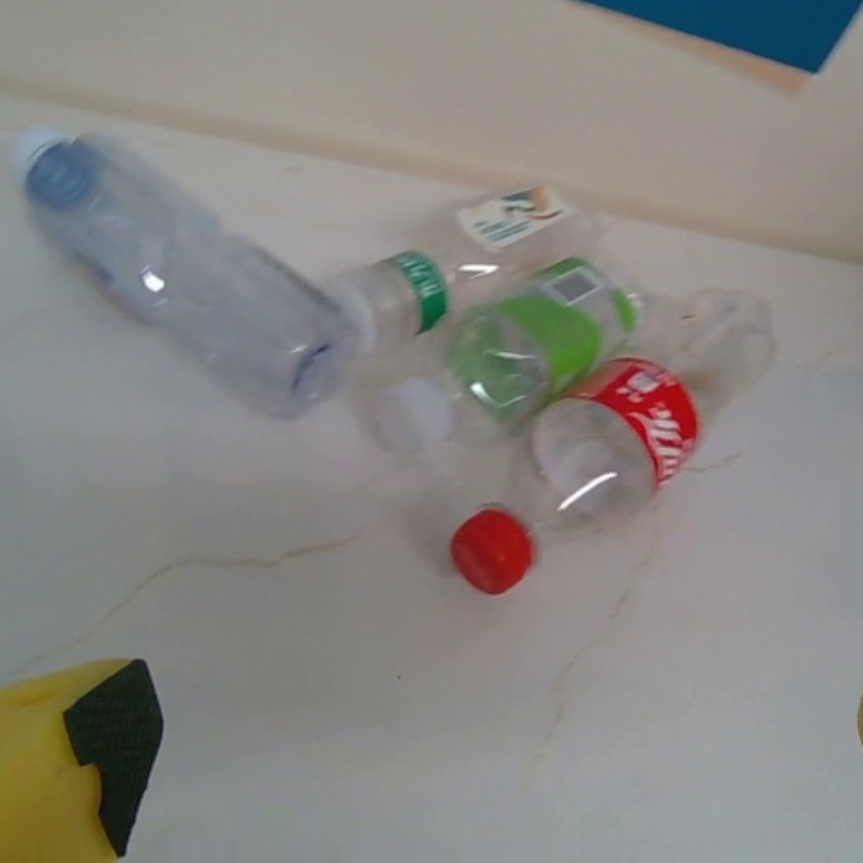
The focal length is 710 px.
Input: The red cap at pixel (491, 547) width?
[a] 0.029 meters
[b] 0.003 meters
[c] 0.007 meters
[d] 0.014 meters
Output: a
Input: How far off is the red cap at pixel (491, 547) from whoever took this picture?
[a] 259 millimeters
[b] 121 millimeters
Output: a
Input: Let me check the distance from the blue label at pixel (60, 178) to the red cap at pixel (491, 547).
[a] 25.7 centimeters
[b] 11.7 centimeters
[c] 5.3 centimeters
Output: a
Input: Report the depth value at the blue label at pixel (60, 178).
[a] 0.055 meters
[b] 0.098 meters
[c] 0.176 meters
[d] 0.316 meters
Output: d
